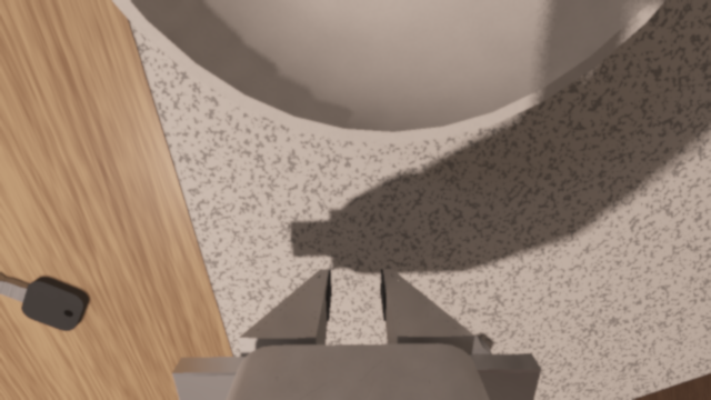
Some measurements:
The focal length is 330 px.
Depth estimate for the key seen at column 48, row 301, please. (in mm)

147 mm

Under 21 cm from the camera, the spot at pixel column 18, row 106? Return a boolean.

true

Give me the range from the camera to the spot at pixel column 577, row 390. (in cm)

18.5 cm

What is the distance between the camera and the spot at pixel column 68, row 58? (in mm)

115 mm

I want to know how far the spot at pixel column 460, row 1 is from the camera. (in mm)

105 mm

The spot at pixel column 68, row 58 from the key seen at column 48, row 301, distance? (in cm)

10.6 cm

